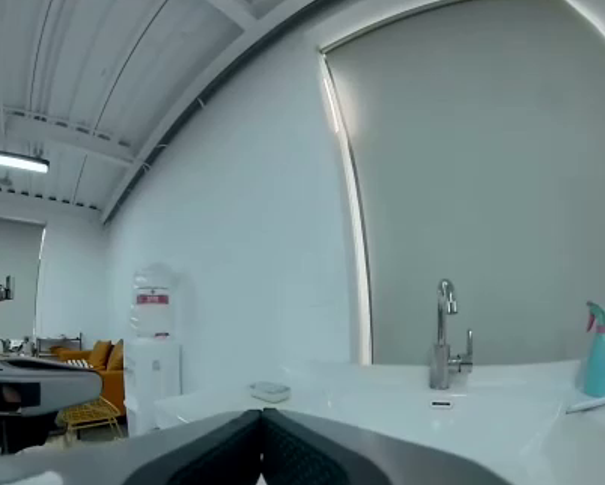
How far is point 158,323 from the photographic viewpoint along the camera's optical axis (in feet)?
3.693

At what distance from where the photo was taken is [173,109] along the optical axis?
5.504 feet

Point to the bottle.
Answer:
(598, 348)

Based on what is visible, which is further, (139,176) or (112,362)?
(139,176)

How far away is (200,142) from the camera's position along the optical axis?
1.587 m

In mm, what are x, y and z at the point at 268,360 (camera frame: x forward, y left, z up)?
(816, 126, -467)

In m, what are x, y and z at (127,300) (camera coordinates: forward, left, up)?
(1.991, 1.916, -0.562)

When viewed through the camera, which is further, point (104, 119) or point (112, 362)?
point (104, 119)

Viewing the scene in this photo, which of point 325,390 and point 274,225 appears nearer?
point 325,390

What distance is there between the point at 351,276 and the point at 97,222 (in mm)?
4277

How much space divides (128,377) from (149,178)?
2055 millimetres

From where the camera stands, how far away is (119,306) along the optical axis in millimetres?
2130

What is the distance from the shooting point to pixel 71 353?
174.1cm

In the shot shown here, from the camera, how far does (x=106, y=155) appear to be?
1.906 m

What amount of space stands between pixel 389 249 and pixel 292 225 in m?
0.376

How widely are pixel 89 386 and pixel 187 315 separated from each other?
1.238m

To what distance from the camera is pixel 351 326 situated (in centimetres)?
69.1

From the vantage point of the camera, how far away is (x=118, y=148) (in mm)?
2008
